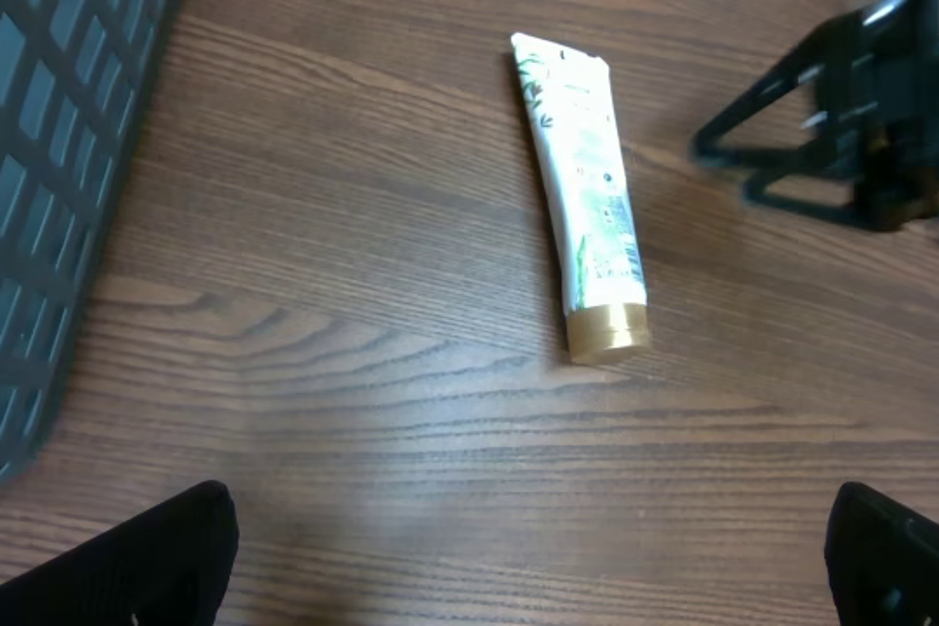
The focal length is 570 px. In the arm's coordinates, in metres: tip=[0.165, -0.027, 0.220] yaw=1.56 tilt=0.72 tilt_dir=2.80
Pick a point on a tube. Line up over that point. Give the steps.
Tube: pixel (564, 75)
Where the gripper would land: (405, 459)
Offset right in the image ≈ 0.081 m
Offset up in the image ≈ 0.235 m
Image right, in the arm's axes = (cos(yaw), sin(yaw)) = (cos(1.56), sin(1.56)) = (0.011, 1.000)
Image up, in the arm's axes = (-sin(yaw), cos(yaw)) = (-1.000, 0.011)
Move = offset right × image right + offset up × image up = 0.081 × (0.011, 1.000) + 0.235 × (-1.000, 0.011) = (-0.234, 0.084) m
Target = tip + move = (0.165, -0.027) + (-0.234, 0.084) = (-0.069, 0.057) m
Length of the move = √((-0.234)² + 0.084²) = 0.249 m
Already lined up (within 0.02 m)? 0.249 ≥ 0.02, so no
